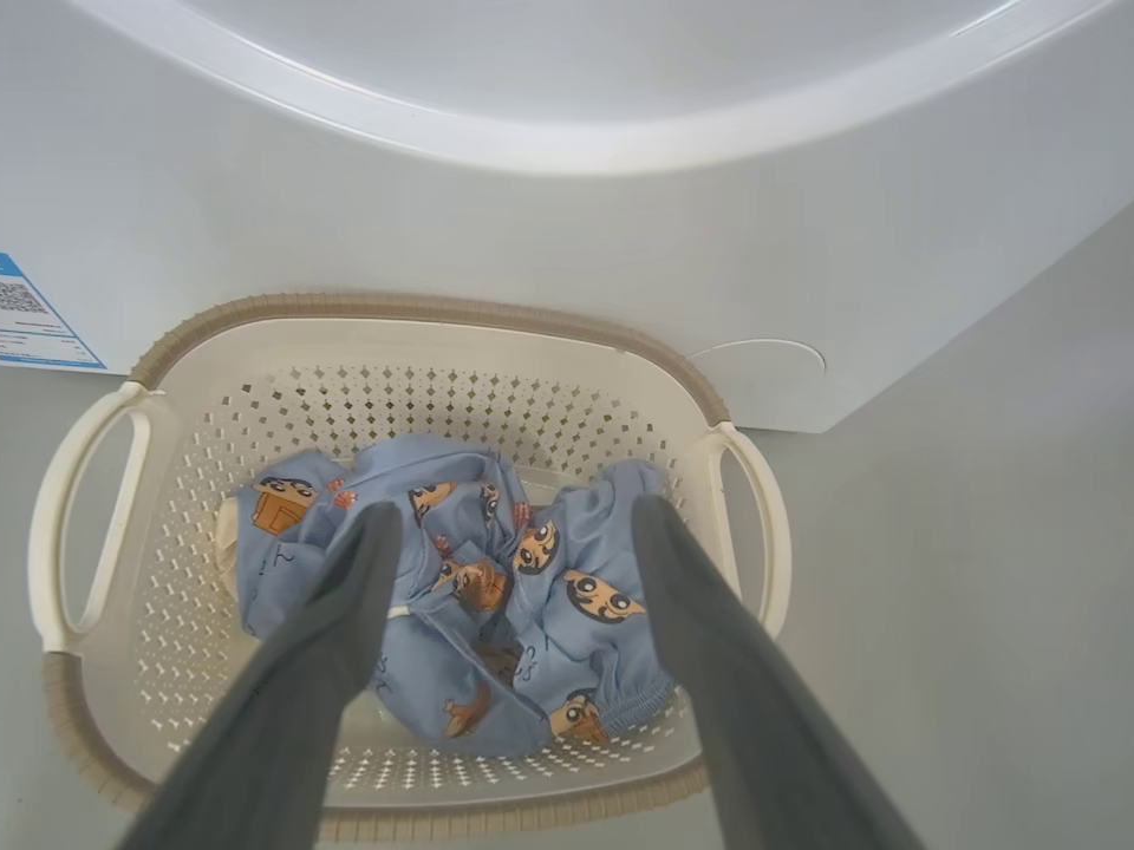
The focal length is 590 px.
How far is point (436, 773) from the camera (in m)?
0.260
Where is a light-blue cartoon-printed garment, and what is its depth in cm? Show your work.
Location: (519, 662)
Edges: (455, 442), (455, 751)
Size in pixels = 751 - 442 = 309 px
Real size ≈ 15.1 cm
Depth = focal length × real size / size in pixels = 590 × 15.1 / 309 = 28.8 cm
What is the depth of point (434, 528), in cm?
30.0
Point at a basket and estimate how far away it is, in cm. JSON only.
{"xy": [288, 373], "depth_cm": 30.8}
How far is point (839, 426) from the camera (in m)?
0.473
